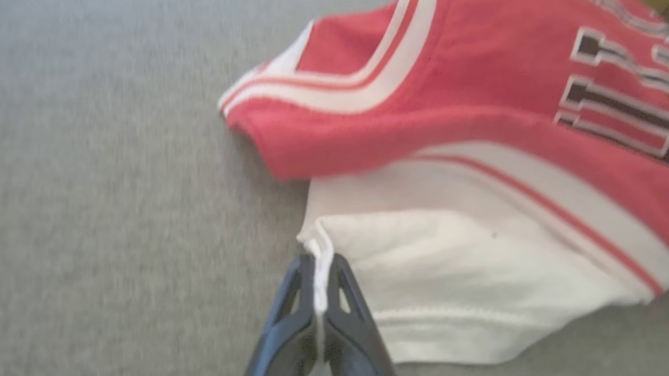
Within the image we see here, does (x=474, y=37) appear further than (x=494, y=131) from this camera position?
Yes

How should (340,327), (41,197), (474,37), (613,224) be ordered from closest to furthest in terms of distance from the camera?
(340,327)
(41,197)
(613,224)
(474,37)

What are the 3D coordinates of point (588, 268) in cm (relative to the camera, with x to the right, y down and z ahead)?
(8.7, 2.8, 12.9)

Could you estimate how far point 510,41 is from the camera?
162mm

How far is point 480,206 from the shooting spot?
0.455 feet

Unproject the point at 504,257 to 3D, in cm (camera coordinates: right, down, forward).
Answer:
(5.3, 2.2, 11.7)

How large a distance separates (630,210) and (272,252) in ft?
0.403

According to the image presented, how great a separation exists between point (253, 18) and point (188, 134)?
0.353 ft

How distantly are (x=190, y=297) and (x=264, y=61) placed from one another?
0.124 meters

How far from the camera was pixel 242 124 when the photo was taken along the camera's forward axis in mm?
128

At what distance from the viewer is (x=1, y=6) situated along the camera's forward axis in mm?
164

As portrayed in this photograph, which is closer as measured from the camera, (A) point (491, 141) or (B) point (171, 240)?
(B) point (171, 240)

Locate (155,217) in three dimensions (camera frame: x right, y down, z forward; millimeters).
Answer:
(-54, 9, 111)

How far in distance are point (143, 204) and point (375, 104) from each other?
0.093 metres

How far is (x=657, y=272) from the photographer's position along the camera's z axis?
0.424 ft

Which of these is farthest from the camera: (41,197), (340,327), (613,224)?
(613,224)

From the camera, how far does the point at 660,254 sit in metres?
0.129

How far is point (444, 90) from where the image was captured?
161mm

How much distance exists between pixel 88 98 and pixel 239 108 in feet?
0.189

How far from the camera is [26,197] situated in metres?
0.103

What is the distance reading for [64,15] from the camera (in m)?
0.170

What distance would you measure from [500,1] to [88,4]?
188 mm

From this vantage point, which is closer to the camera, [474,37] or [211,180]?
[211,180]
